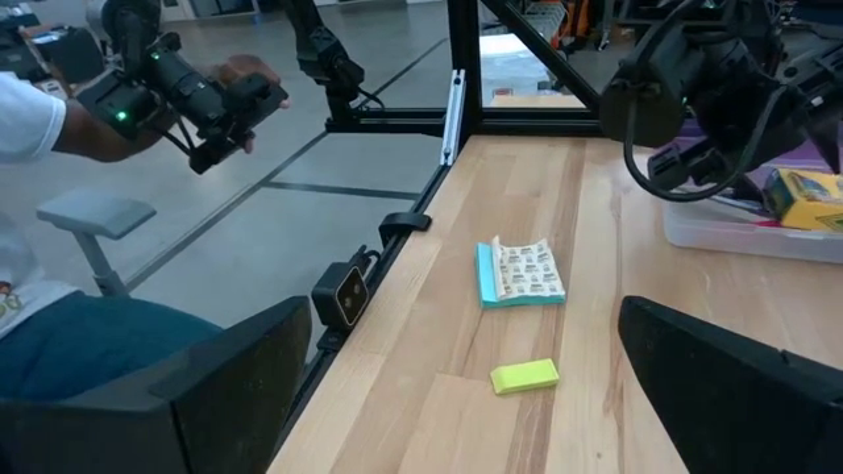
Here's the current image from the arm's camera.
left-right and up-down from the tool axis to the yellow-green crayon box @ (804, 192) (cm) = right 34.0; down 4.2
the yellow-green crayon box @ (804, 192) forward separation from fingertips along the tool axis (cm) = 28.6
